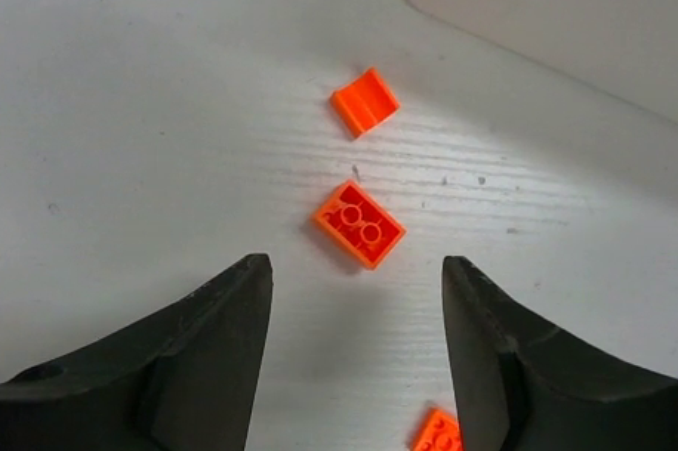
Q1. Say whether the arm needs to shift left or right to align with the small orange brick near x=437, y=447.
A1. right

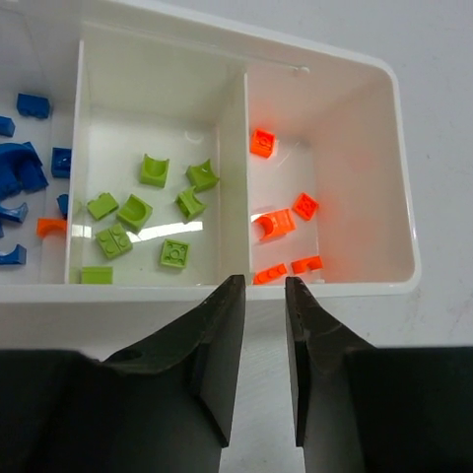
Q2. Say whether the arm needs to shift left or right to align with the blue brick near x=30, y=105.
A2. left

